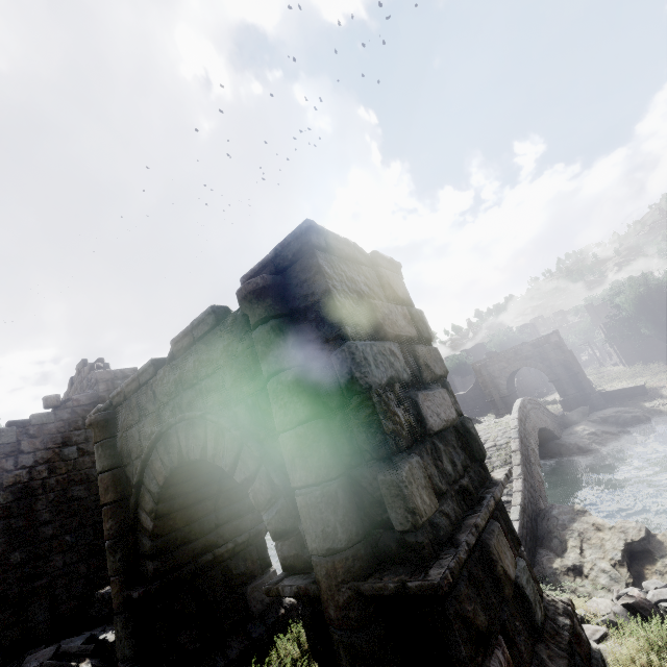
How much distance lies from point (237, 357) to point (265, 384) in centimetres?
67

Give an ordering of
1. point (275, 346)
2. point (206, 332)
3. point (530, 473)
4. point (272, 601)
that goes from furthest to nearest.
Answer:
point (530, 473)
point (272, 601)
point (206, 332)
point (275, 346)

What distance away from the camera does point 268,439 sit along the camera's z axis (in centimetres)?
432

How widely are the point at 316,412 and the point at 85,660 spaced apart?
30.2ft

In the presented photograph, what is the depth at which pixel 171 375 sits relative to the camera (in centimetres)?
581

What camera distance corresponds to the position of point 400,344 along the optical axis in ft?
14.6

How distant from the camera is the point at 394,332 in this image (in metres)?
4.41

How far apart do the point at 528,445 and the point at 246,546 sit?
12506mm

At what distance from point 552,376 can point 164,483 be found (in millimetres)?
30962

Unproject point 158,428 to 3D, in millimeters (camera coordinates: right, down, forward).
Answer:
(-3040, 1661, 5809)

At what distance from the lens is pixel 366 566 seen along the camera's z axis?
3.25 m

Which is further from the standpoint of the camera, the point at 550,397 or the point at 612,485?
the point at 550,397

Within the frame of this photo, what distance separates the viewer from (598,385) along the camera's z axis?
33.6 metres

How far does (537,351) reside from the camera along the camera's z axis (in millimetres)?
28969

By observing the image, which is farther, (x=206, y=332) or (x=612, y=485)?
(x=612, y=485)

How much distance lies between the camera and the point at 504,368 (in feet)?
101

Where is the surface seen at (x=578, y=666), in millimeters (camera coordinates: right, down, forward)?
(2863, 3885, 3891)

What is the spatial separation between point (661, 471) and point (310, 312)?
21.2 metres

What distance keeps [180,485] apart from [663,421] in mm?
27950

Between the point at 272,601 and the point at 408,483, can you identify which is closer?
the point at 408,483

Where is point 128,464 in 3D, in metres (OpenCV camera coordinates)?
(-4.16, 2.65, 6.77)

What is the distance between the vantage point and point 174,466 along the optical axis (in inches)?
222

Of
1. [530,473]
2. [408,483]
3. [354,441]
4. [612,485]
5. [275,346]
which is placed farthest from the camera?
[612,485]
